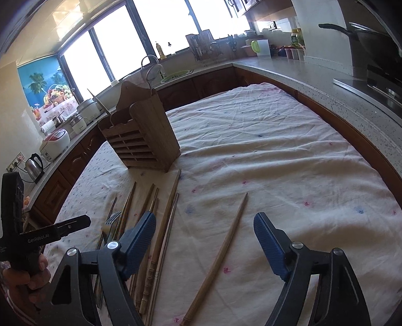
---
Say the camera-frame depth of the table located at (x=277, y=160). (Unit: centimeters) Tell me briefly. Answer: The depth of the table located at (x=277, y=160) is 21.6 cm.
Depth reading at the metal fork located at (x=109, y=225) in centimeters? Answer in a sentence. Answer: The estimated depth of the metal fork located at (x=109, y=225) from the camera is 22.5 cm.
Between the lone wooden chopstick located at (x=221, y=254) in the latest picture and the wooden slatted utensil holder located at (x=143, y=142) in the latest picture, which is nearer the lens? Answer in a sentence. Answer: Out of the wooden slatted utensil holder located at (x=143, y=142) in the latest picture and the lone wooden chopstick located at (x=221, y=254) in the latest picture, closest to the camera is the lone wooden chopstick.
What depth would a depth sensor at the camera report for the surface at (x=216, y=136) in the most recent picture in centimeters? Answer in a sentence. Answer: The estimated depth of the surface at (x=216, y=136) in the most recent picture from the camera is 32.5 cm.
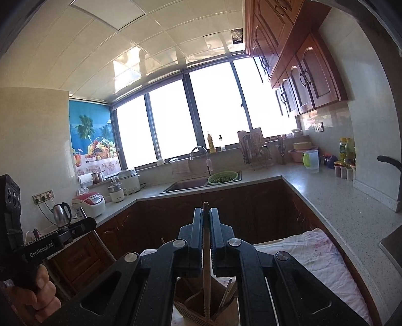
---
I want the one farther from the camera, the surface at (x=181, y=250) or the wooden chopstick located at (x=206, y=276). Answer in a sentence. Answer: In this photo, of the surface at (x=181, y=250) and the wooden chopstick located at (x=206, y=276), the more distant one is the wooden chopstick located at (x=206, y=276).
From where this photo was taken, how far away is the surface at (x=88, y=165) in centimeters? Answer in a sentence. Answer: The photo places the surface at (x=88, y=165) at a depth of 165.4 cm.
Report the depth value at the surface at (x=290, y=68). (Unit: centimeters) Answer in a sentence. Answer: In this image, the depth of the surface at (x=290, y=68) is roughly 93.0 cm.
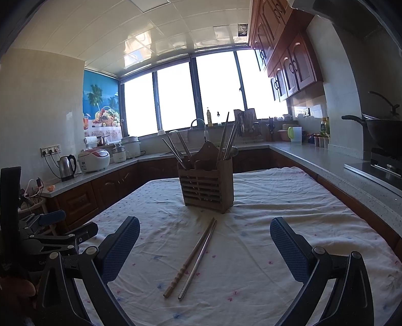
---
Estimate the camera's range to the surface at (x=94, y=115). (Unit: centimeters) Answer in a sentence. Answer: From where the picture was taken, the surface at (x=94, y=115) is about 176.3 cm away.
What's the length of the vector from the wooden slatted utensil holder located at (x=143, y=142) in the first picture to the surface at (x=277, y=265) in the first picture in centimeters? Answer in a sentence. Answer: A straight line from the wooden slatted utensil holder located at (x=143, y=142) in the first picture to the surface at (x=277, y=265) in the first picture would be 25.4 cm long.
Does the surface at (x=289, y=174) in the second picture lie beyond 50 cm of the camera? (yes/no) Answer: Yes.
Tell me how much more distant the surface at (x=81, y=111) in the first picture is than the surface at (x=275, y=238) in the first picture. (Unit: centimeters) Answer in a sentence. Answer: The depth of the surface at (x=81, y=111) in the first picture exceeds that of the surface at (x=275, y=238) in the first picture by 134.9 cm.
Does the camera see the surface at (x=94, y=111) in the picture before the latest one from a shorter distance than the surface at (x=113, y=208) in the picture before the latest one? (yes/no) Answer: No.
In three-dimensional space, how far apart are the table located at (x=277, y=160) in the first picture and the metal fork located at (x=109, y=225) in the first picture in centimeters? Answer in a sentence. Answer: The metal fork located at (x=109, y=225) in the first picture lies at a distance from the table located at (x=277, y=160) in the first picture of about 29.8 cm.
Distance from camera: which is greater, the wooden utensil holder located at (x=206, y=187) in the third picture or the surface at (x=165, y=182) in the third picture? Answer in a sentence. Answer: Seen from the camera, of the wooden utensil holder located at (x=206, y=187) in the third picture and the surface at (x=165, y=182) in the third picture the further one is the surface at (x=165, y=182) in the third picture.
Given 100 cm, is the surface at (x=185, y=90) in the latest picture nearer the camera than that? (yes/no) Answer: No.
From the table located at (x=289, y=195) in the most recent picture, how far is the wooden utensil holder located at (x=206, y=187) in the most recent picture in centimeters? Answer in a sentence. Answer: As the crow flies, the table located at (x=289, y=195) in the most recent picture to the wooden utensil holder located at (x=206, y=187) in the most recent picture is 25.4 cm.
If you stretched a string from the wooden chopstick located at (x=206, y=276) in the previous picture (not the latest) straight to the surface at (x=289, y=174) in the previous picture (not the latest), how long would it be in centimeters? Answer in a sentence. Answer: distance from the wooden chopstick located at (x=206, y=276) in the previous picture (not the latest) to the surface at (x=289, y=174) in the previous picture (not the latest) is roughly 122.1 cm
